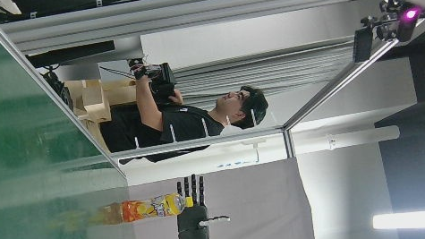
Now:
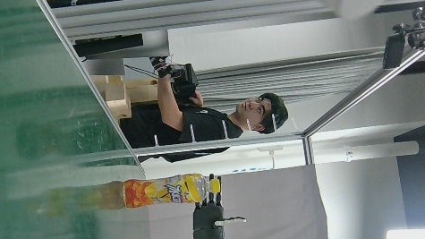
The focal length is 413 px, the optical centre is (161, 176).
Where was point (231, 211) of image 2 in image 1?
[215, 210]
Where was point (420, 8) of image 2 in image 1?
[386, 0]
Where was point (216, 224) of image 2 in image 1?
[200, 224]
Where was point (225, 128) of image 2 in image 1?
[205, 126]
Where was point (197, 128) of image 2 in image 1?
[177, 127]
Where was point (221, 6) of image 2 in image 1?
[184, 11]
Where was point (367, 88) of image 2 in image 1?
[341, 80]
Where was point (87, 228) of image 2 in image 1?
out of view
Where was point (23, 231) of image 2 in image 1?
out of view
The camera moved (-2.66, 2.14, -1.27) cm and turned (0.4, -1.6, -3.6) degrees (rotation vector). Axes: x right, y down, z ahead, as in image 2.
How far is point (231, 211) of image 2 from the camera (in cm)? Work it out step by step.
Match in image 1: (215, 210)
Lens distortion: small
Without the rotation = (215, 210) rotated by (-0.4, 1.6, 3.6) degrees = (224, 217)
Parallax in x = 224 - 231 = -7 px, too small to triangulate
Depth by eye ~ 186.1 cm
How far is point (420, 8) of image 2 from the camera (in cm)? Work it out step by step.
Match in image 1: (386, 0)
Lens distortion: small
Without the rotation = (386, 0) rotated by (-0.4, 1.6, 3.6) degrees = (411, 16)
Parallax in x = 411 - 420 = -9 px, too small to triangulate
Depth by eye ~ 82.6 cm
